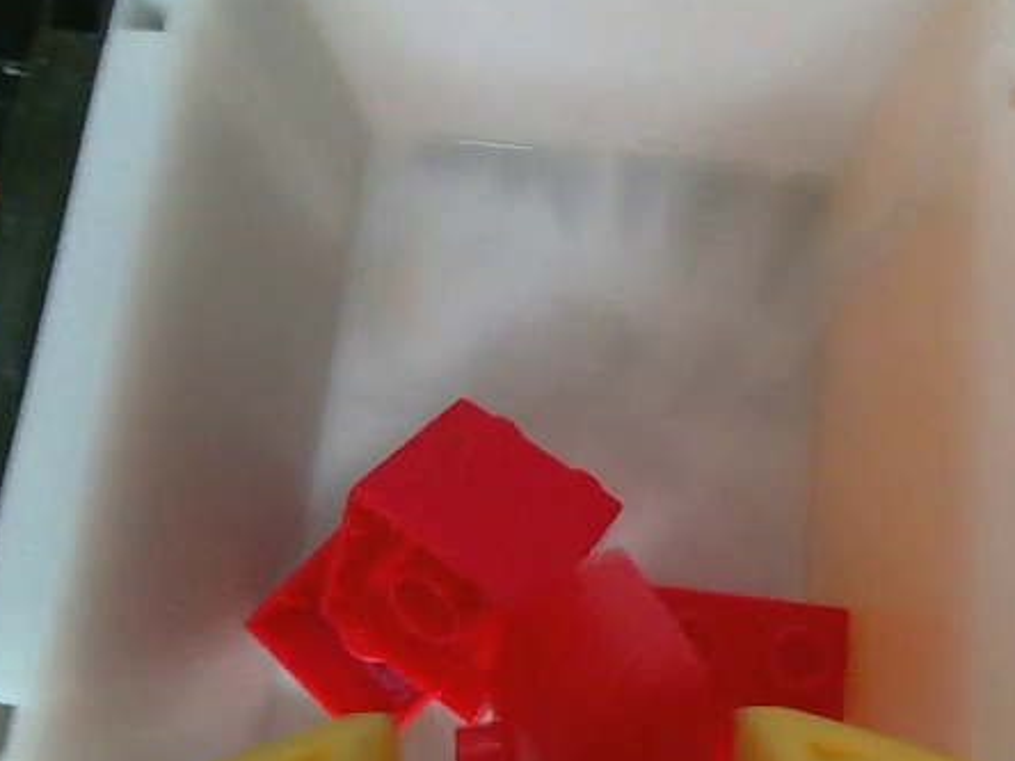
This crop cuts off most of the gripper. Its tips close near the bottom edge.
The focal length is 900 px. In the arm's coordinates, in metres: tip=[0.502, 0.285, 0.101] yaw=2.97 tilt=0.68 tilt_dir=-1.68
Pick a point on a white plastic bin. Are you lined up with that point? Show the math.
White plastic bin: pixel (670, 163)
Where the gripper would land if it went straight down: (569, 752)
Error right in the image ≈ 0.021 m
Error up in the image ≈ 0.108 m
Image right, in the arm's axes = (cos(yaw), sin(yaw)) = (cos(2.97), sin(2.97)) = (-0.985, 0.171)
Image up, in the arm's axes = (-sin(yaw), cos(yaw)) = (-0.171, -0.985)
Move = error right × image right + error up × image up = 0.021 × (-0.985, 0.171) + 0.108 × (-0.171, -0.985) = (-0.039, -0.103) m
Target = tip + move = (0.502, 0.285) + (-0.039, -0.103) = (0.463, 0.182) m
Length of the move = √((-0.039)² + (-0.103)²) = 0.110 m
Lined up (within 0.02 m)? 0.110 ≥ 0.02, so no
